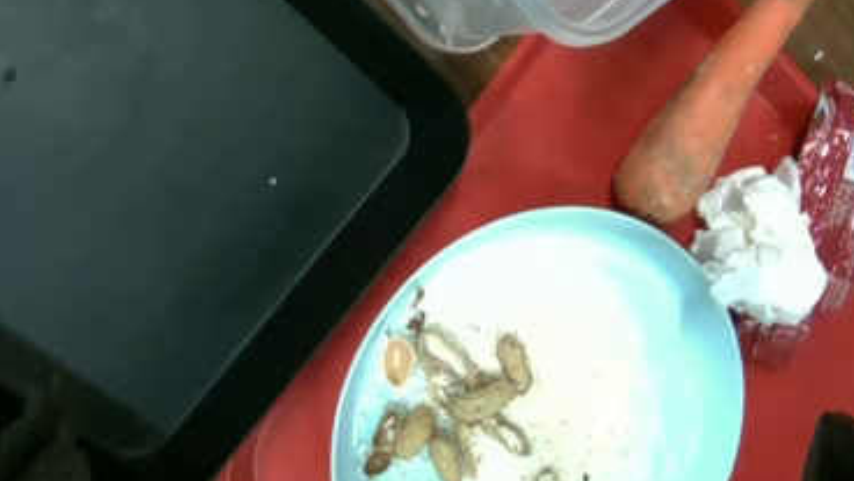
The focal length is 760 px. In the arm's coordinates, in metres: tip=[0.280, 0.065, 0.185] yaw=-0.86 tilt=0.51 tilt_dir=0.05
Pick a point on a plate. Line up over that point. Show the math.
Plate: pixel (632, 345)
Where the gripper would land: (273, 244)
Gap right in the picture ≈ 0.152 m
Gap up in the picture ≈ -0.049 m
Picture right, in the arm's axes = (cos(yaw), sin(yaw)) = (cos(-0.86), sin(-0.86)) = (0.652, -0.758)
Picture up, in the arm's axes = (-sin(yaw), cos(yaw)) = (0.758, 0.652)
Move = gap right · picture right + gap up · picture up = 0.152 · (0.652, -0.758) + (-0.049) · (0.758, 0.652) = (0.062, -0.147) m
Goal = tip + move = (0.280, 0.065) + (0.062, -0.147) = (0.342, -0.082) m
Distance to move = √(0.062² + (-0.147)²) = 0.160 m
Lined up before the move (within 0.02 m)? 0.160 ≥ 0.02, so no
